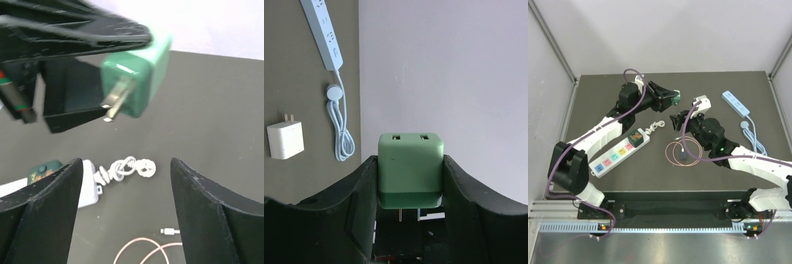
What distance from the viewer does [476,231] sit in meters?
0.061

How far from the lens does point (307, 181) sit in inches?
19.17

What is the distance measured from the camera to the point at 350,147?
614mm

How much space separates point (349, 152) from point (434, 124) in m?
0.300

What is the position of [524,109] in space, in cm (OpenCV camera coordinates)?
(40.9, -7.1, 65.7)

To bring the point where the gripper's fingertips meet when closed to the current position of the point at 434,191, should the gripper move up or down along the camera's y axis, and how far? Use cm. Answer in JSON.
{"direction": "down", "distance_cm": 1.8}

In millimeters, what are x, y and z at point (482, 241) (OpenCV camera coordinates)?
(24, 31, 58)

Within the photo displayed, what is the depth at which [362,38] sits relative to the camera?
0.725 metres

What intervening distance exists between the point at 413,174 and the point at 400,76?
63.1 cm

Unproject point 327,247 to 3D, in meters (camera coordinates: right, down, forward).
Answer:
(-0.020, 0.034, 0.063)

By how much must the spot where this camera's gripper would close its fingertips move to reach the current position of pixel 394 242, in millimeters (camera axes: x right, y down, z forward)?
(-11, 96, 74)

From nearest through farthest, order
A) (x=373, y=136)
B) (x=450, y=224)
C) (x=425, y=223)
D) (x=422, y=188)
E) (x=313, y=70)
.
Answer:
1. (x=450, y=224)
2. (x=422, y=188)
3. (x=425, y=223)
4. (x=313, y=70)
5. (x=373, y=136)

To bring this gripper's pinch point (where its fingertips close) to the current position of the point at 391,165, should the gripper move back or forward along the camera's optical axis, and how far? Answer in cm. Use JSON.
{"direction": "back", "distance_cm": 1.8}

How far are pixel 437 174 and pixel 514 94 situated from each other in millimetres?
646

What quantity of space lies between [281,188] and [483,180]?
620mm

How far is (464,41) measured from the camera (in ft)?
2.144

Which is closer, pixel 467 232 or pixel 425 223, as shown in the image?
pixel 467 232

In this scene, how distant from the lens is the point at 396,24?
691mm

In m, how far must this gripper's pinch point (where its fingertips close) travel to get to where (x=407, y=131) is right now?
0.615

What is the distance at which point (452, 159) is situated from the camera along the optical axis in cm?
12.9

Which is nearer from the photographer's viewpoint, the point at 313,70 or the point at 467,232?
the point at 467,232

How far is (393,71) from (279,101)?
16.40 inches

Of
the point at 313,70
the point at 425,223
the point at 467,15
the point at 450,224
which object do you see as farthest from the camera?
the point at 467,15

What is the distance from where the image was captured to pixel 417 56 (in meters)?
0.698

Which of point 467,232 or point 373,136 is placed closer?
point 467,232

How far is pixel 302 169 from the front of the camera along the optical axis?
46.8 cm

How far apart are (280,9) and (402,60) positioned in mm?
398
